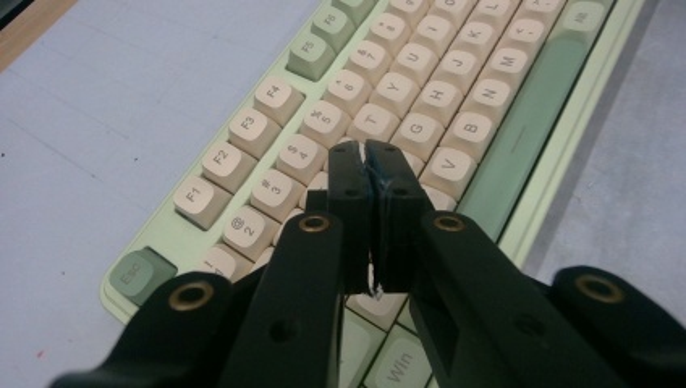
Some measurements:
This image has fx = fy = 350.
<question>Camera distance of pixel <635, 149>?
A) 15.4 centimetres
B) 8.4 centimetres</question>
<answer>A</answer>
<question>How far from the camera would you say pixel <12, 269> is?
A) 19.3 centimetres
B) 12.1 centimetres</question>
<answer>A</answer>
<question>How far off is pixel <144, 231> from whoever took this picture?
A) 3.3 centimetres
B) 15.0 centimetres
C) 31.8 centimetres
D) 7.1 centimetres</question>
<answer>B</answer>
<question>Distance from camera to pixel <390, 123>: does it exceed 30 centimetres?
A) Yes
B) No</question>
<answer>B</answer>
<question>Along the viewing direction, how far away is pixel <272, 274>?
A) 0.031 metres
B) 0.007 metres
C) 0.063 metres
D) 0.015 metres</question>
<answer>C</answer>
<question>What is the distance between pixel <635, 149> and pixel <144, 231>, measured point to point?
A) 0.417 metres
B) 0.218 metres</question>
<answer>B</answer>
